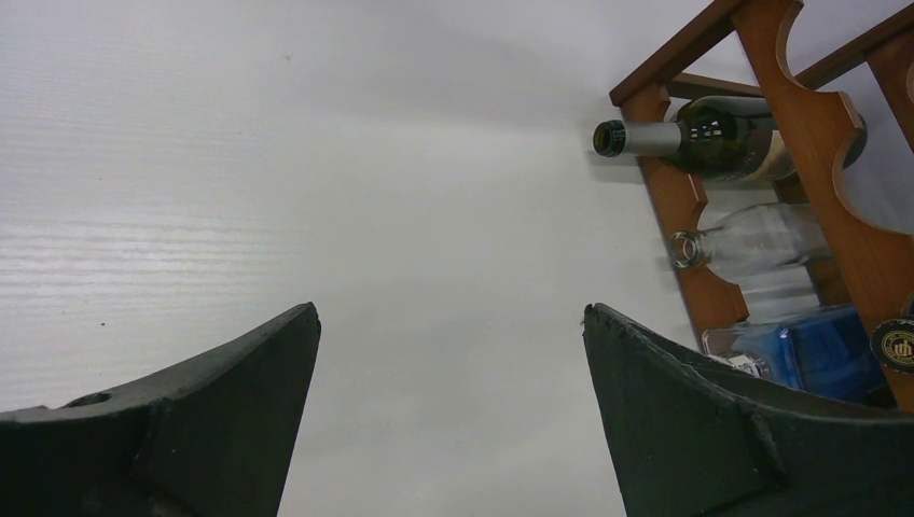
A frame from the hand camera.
From the camera's view, the hand is located, with respect to the bottle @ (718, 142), on the left.
The gripper is, relative to the reddish-brown rack @ (868, 279) in this image, on the left.
